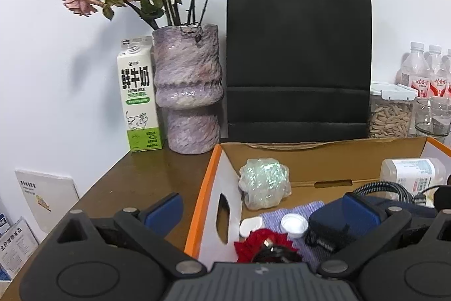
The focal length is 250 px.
The shiny wrapped ball at (264, 183) appears at a camera distance of 0.286 metres.
The black paper bag at (297, 57) appears at a camera distance of 0.410 metres.
The estimated width of the shiny wrapped ball at (264, 183) is 0.062 metres.
